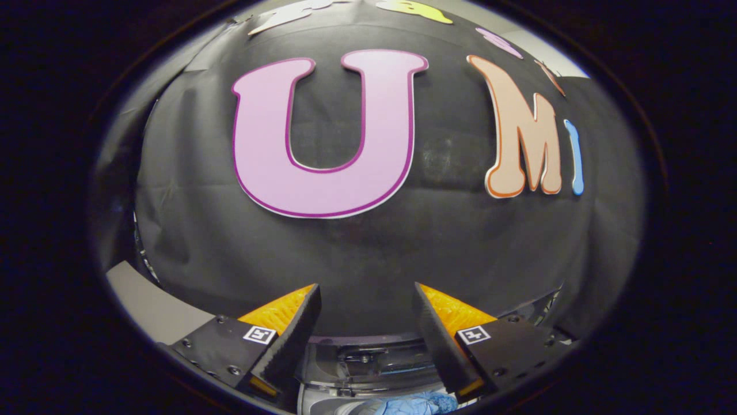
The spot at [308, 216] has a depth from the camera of 9.7 inches.
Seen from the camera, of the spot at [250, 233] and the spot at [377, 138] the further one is the spot at [250, 233].
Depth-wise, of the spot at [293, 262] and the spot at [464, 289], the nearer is the spot at [293, 262].
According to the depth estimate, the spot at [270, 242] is 10.1 inches from the camera.
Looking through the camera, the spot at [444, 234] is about 10.5 inches away.
